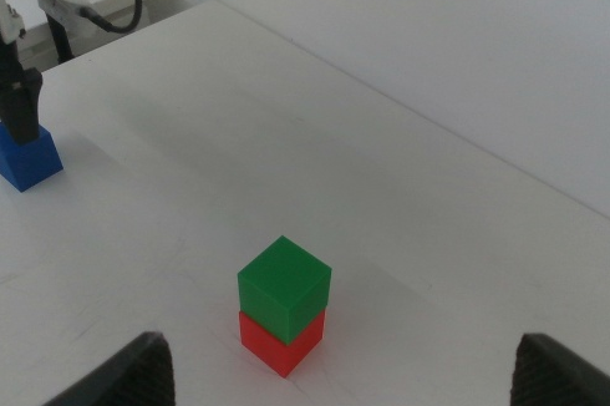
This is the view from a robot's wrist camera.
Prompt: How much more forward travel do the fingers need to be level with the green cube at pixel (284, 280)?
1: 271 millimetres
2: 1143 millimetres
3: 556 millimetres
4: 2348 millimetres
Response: 1

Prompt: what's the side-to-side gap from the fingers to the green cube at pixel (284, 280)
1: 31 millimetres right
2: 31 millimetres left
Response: 2

